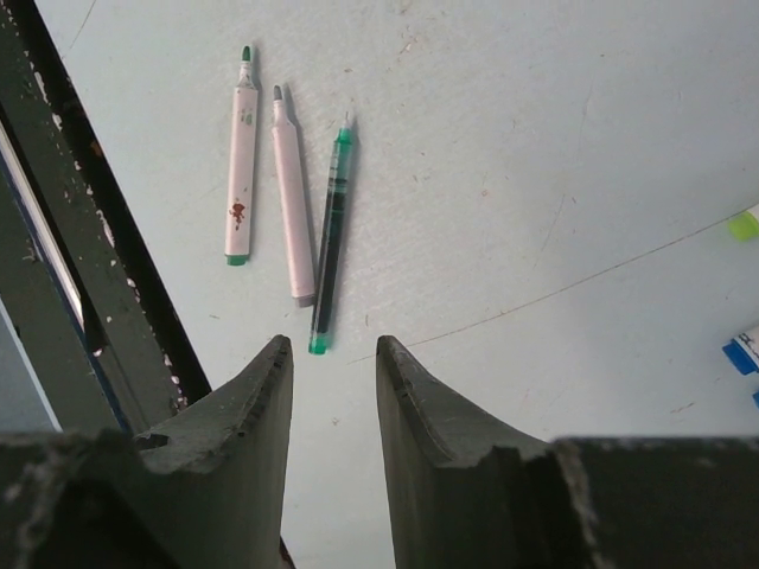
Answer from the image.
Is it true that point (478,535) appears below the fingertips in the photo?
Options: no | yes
yes
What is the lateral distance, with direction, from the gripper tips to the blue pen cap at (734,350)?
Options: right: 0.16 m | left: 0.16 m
right: 0.16 m
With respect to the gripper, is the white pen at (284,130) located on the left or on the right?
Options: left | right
left
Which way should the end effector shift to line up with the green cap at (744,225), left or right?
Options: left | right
right
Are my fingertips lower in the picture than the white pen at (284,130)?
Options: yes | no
yes
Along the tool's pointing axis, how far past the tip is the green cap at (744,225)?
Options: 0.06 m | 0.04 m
0.06 m
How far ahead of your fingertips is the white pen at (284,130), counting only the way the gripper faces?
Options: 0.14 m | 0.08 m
0.14 m
